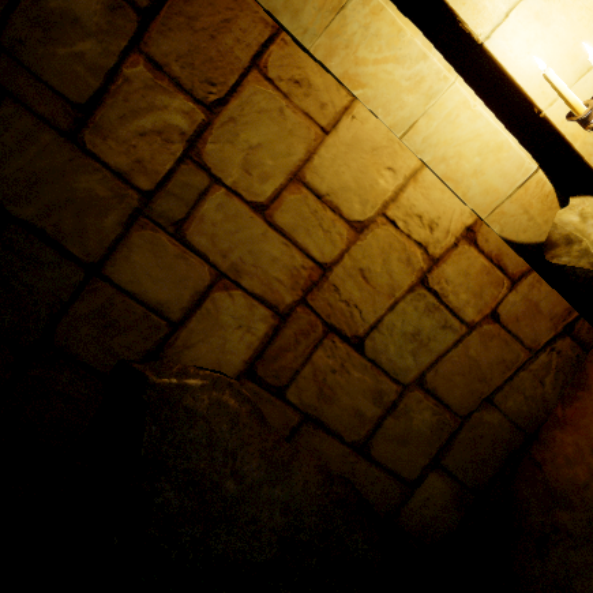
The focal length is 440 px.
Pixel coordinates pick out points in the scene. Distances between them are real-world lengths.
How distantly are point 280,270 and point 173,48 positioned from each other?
4.32 ft

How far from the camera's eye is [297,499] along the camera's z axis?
2.85 meters

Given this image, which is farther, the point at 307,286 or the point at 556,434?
the point at 556,434

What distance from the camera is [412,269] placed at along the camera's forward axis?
271cm

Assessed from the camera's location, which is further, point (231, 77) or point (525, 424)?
point (525, 424)

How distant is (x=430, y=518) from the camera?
11.0ft

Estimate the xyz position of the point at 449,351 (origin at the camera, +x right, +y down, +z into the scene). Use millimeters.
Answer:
(994, 351, 2984)

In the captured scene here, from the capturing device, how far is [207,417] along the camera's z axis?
259 centimetres

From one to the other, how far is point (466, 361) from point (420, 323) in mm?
458

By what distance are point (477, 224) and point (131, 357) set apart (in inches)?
86.1

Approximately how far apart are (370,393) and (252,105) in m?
1.93

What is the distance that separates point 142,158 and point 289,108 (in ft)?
2.74

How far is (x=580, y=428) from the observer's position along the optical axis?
306 centimetres

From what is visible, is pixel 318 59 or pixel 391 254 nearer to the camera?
pixel 318 59

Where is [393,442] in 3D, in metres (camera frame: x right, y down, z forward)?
(0.65, 0.99, 3.11)

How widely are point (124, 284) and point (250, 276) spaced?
2.33ft

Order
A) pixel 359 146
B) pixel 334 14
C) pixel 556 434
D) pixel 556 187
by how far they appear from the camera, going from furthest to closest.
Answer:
pixel 556 434
pixel 556 187
pixel 359 146
pixel 334 14

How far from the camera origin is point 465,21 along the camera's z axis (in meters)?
2.14

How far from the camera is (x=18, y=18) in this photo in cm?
192

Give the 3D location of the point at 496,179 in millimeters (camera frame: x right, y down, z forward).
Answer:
(1141, -677, 2544)

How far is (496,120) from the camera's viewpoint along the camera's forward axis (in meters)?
2.41

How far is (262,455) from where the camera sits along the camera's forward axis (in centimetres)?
277

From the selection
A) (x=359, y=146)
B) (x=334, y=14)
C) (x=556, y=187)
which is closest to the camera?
(x=334, y=14)
